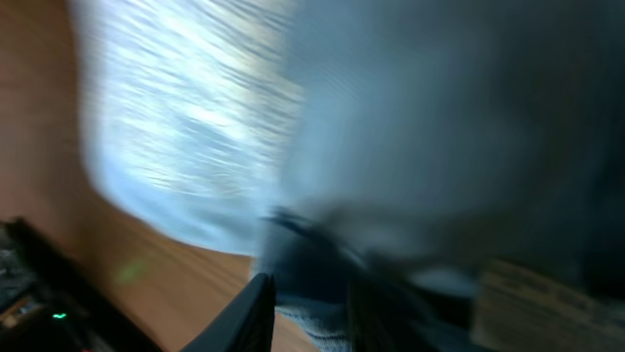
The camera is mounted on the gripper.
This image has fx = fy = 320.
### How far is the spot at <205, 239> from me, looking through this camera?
20.4 cm

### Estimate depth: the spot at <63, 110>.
23.5 cm

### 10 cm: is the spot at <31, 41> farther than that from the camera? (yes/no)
Yes

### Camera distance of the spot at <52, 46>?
21.0 cm

